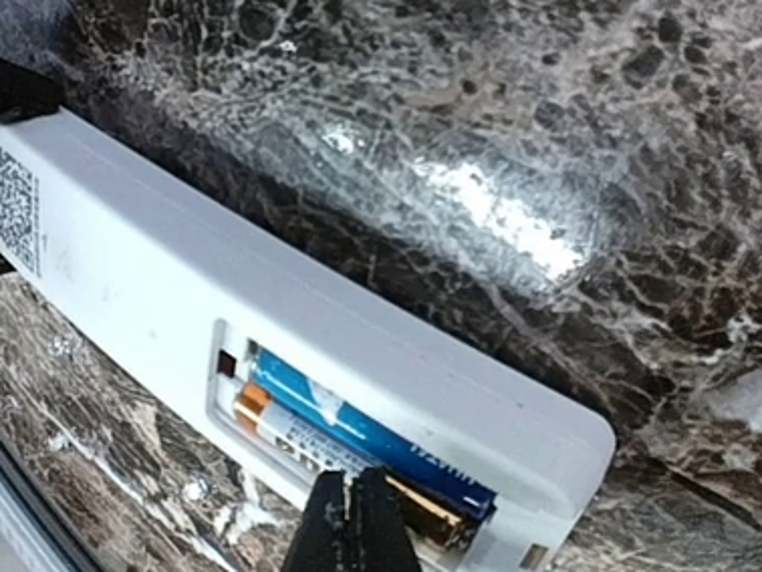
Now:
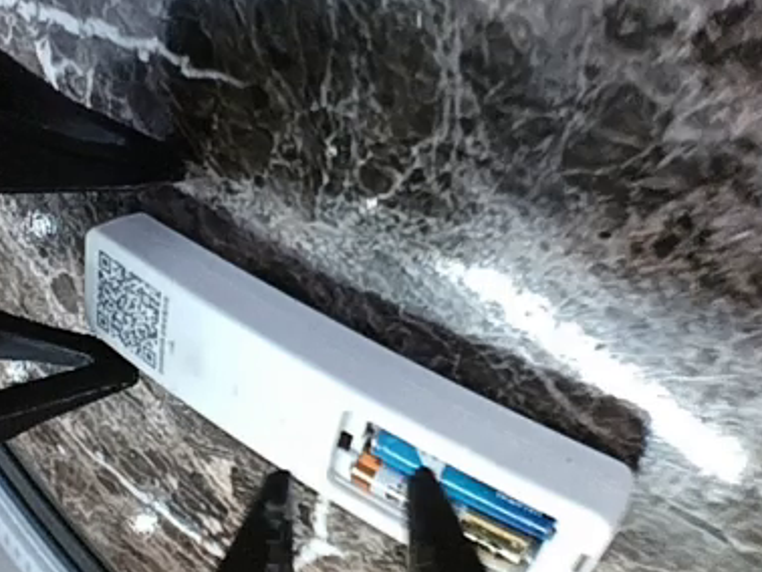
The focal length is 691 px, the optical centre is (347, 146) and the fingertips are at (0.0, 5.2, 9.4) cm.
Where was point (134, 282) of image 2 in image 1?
[9, 165]
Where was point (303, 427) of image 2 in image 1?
[176, 344]
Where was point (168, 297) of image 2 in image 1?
[38, 178]
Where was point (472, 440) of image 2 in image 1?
[379, 368]
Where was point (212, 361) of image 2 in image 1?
[83, 258]
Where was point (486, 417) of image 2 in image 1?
[402, 337]
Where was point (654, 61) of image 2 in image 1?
out of view
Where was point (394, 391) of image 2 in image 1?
[276, 301]
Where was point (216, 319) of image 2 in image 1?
[83, 201]
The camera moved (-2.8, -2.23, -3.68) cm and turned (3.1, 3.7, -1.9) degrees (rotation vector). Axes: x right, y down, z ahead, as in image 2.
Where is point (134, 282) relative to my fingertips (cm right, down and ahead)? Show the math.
Match in image 1: (9, 165)
Lens distortion: too large to triangulate
Depth: about 17.0 cm
Right of the camera: about -5.5 cm
Down from the camera: about 3.5 cm
From the fingertips = (right, down, depth) - fingertips = (-5.5, 3.5, 17.0) - (0.0, 5.2, 9.4) = (-5.5, -1.7, 7.6) cm
If I closed now, would that point be between the fingertips? no
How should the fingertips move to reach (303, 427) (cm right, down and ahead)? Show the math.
Match in image 1: (176, 344)
Lens distortion: large, but it mostly cancels out here
Without the rotation = (176, 344) rotated by (-3.1, -3.7, 1.9) degrees = (117, 383)
Disparity in x = 117 - 303 = -186 px
Pixels from centre = 117 - 347 = -230 px
Depth = (focal length * move right - pixels from centre * move ahead) / disparity = (691 * (-2.8) - (-230) * (-3.68)) / (-186) = (-1934.8 - 846.4) / (-186) = -2781.2 / (-186) = 15.0 cm
Right of the camera: about -1.0 cm
Down from the camera: about 6.4 cm
From the fingertips = (right, down, depth) - fingertips = (-1.0, 6.4, 15.0) - (0.0, 5.2, 9.4) = (-1.0, 1.2, 5.6) cm
If I closed now, would that point be between the fingertips? no
